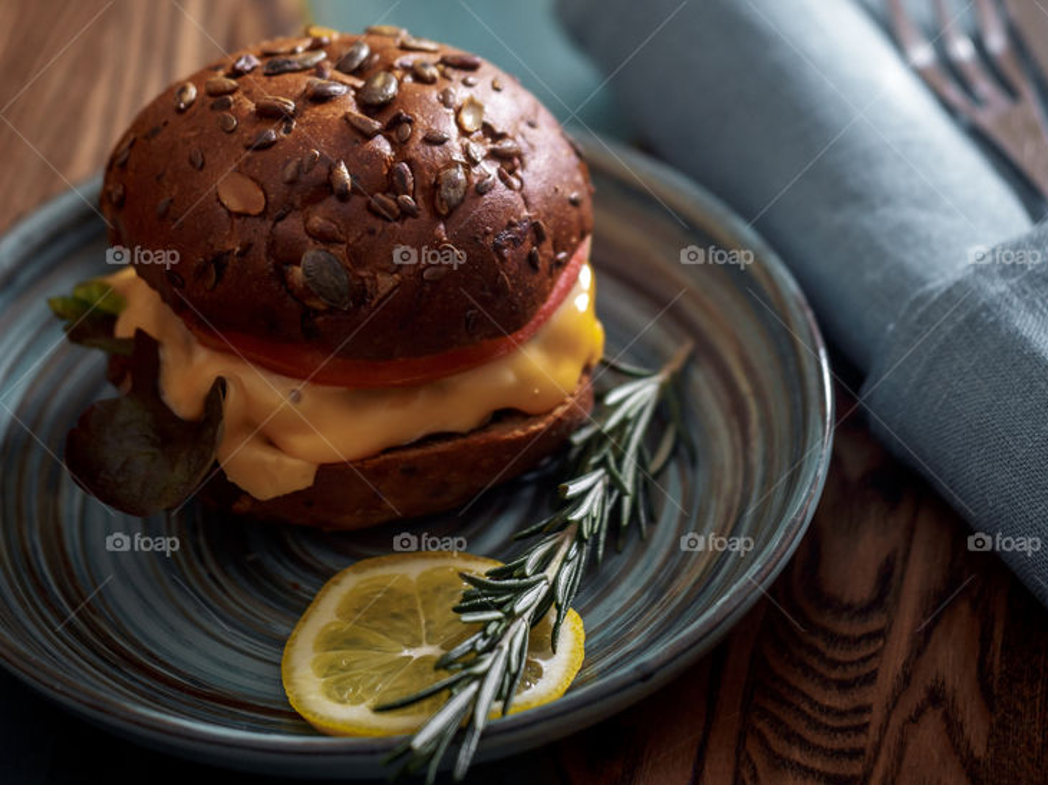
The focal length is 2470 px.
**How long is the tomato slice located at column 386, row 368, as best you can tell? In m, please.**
0.074

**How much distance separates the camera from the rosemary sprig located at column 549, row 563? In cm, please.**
48.5

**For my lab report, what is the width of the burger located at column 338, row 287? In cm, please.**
10.3

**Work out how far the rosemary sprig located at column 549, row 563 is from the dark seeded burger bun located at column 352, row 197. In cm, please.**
8.4

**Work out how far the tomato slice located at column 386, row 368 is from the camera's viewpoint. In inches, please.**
19.9

